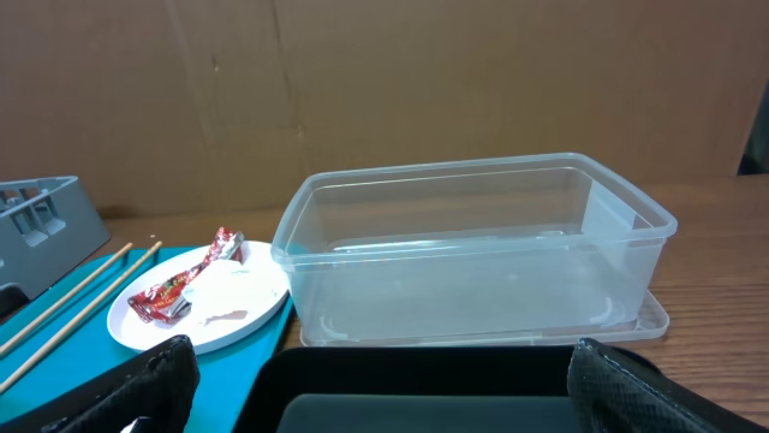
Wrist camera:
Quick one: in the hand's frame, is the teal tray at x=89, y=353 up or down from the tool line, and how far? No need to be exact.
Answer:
Down: 20cm.
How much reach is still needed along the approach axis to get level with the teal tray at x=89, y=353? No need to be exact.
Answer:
About 21cm.
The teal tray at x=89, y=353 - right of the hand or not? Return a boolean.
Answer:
False
